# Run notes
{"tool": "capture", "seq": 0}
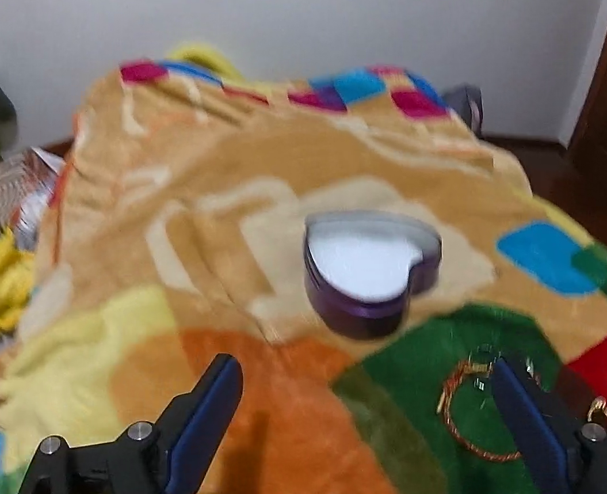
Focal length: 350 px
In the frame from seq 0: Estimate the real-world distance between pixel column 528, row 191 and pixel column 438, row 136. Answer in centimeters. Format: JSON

{"estimate_cm": 20.8}

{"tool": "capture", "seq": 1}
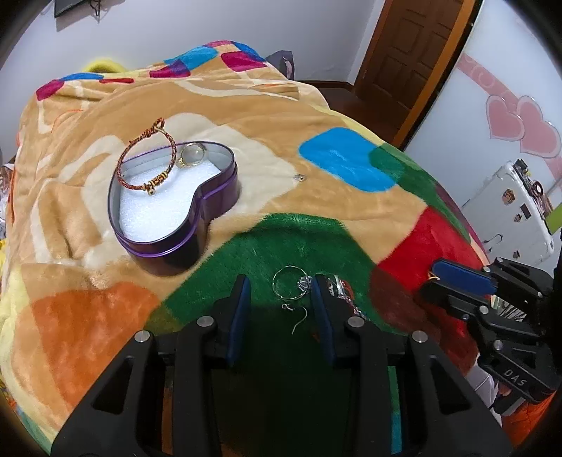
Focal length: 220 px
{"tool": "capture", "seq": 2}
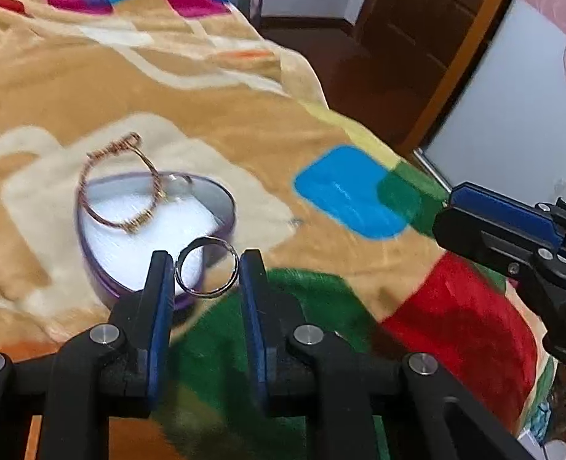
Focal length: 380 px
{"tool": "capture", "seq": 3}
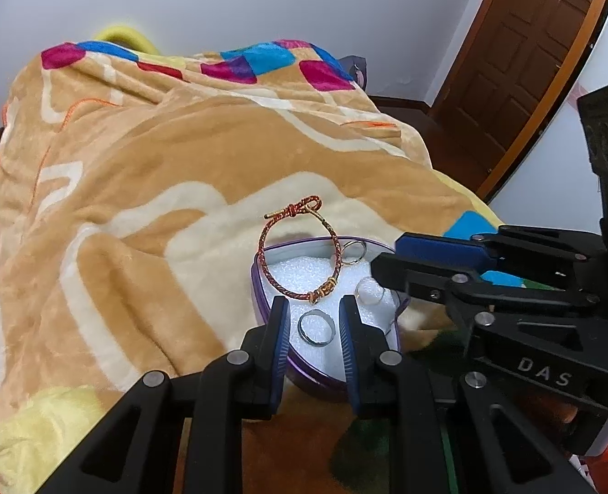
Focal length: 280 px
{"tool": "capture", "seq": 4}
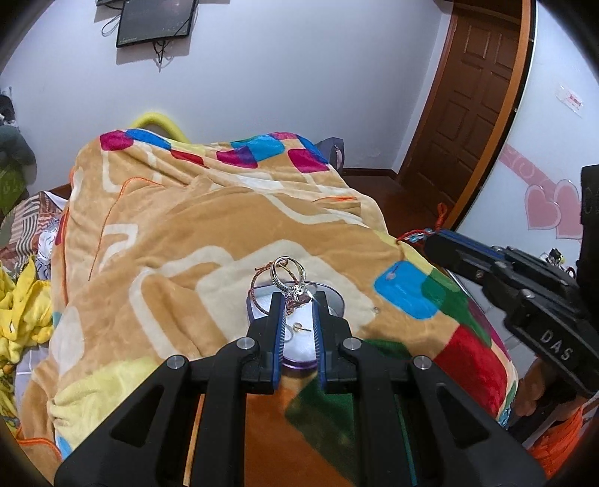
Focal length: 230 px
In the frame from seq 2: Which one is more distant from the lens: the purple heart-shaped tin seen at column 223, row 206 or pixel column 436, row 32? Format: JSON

{"estimate": "pixel column 436, row 32"}

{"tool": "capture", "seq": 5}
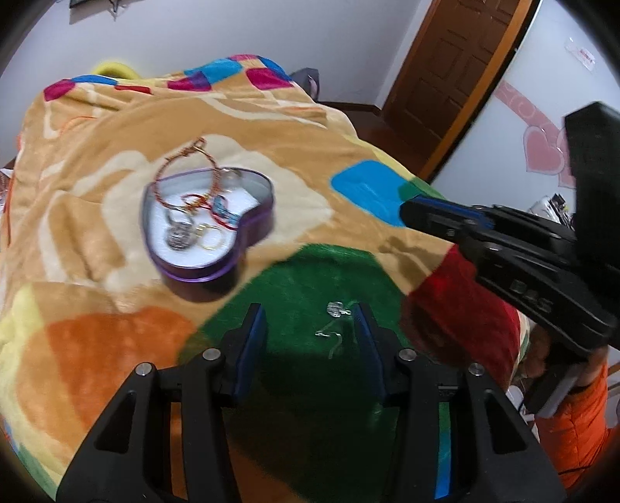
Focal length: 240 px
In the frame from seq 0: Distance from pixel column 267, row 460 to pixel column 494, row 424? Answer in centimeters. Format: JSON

{"estimate_cm": 12.6}

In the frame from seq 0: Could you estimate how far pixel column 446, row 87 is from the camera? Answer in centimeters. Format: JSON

{"estimate_cm": 148.7}

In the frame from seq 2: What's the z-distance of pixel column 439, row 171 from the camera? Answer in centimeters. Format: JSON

{"estimate_cm": 128.9}

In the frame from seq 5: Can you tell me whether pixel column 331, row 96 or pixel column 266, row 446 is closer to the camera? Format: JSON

{"estimate": "pixel column 266, row 446"}

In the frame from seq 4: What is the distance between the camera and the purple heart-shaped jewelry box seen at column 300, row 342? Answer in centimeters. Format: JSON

{"estimate_cm": 20.2}

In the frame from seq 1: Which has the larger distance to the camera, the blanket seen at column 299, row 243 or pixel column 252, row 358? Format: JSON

{"estimate": "blanket seen at column 299, row 243"}

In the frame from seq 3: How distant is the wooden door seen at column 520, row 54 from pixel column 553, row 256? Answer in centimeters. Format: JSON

{"estimate_cm": 191.3}

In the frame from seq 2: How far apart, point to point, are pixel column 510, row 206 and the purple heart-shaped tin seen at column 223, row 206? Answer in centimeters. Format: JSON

{"estimate_cm": 17.0}

